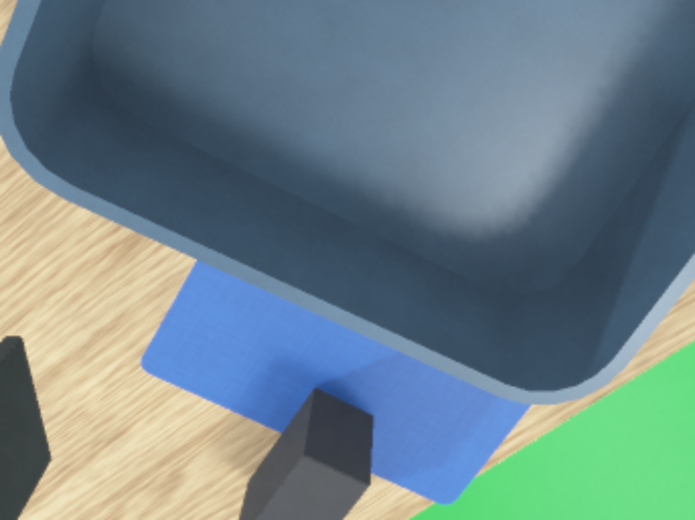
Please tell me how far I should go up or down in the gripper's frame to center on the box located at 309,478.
Go 0.233 m down.
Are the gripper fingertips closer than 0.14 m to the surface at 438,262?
no
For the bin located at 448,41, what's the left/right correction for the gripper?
0.016 m right.
